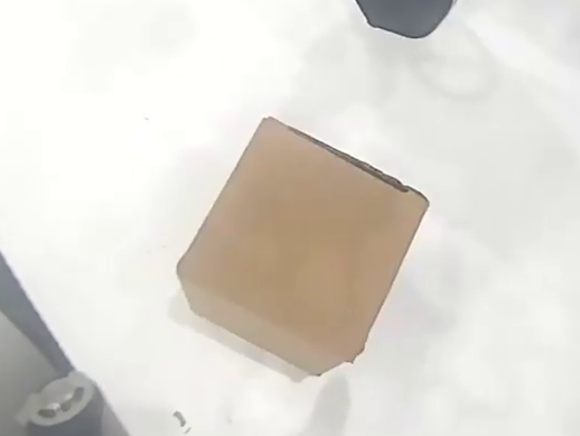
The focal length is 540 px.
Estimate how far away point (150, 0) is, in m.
0.33
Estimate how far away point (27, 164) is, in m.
0.28
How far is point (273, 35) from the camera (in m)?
0.34
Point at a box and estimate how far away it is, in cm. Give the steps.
Pixel: (296, 256)
Opposite edges: (214, 203), (386, 295)
Size in the image = √((386 - 214)² + (295 - 203)²) = 195 px
Real size ≈ 8.0 cm
Depth = focal length × real size / size in the image = 540 × 8.0 / 195 = 22.2 cm
